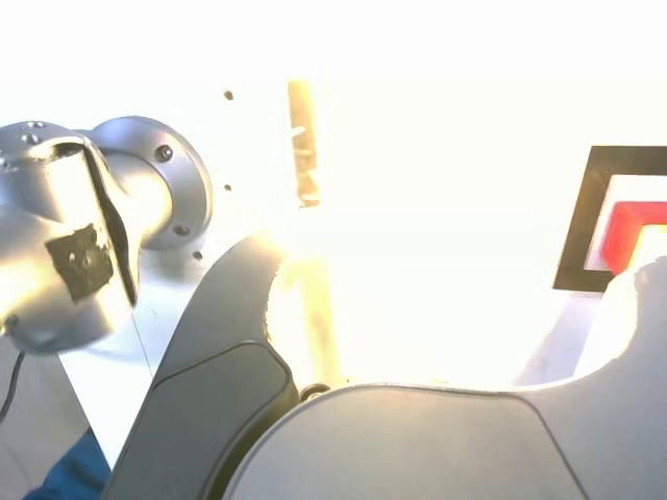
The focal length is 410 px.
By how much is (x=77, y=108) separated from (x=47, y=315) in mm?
178

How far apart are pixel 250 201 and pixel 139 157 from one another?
8.2 centimetres

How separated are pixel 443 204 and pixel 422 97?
0.074m

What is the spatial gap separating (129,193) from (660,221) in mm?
324

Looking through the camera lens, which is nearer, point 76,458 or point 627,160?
point 627,160

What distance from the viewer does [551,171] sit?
0.853 feet

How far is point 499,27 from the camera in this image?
22.8 cm

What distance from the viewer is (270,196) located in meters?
0.304

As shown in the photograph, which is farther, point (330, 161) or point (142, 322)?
point (142, 322)

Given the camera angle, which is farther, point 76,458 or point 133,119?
point 76,458

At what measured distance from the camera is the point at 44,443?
1774 mm

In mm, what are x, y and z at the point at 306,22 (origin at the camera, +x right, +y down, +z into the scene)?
(-14, -138, 244)

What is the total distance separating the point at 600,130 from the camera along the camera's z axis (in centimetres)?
24.4

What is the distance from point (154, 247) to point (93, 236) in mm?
123

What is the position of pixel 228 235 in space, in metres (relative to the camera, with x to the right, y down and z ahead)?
(-0.082, -0.012, 0.326)

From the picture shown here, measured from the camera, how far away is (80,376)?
0.451m

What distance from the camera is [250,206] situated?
31.1 centimetres

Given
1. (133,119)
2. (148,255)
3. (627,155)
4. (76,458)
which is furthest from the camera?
(76,458)

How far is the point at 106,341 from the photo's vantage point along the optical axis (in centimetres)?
41.5

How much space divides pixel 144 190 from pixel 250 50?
0.375 ft

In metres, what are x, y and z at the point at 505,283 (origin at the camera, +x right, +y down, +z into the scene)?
(0.132, 0.025, 0.304)

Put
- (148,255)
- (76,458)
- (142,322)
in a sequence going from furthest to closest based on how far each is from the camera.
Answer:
(76,458), (142,322), (148,255)

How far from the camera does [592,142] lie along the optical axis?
248mm
